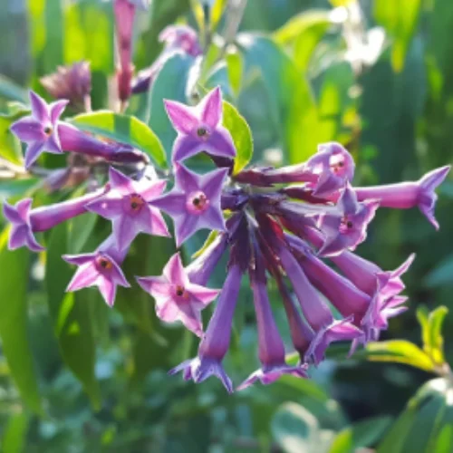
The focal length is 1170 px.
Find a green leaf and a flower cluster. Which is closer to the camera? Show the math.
Green leaf: at (71, 316), depth ≈ 21.8 cm
Flower cluster: at (243, 229), depth ≈ 18.9 cm
Comparison: 18.9 < 21.8
Closer: flower cluster
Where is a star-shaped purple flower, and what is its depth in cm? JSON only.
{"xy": [178, 295], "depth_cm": 18.0}
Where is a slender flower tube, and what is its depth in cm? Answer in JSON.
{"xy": [266, 331], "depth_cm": 19.5}
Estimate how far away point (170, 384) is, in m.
0.291
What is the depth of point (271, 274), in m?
0.200
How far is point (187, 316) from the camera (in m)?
0.181
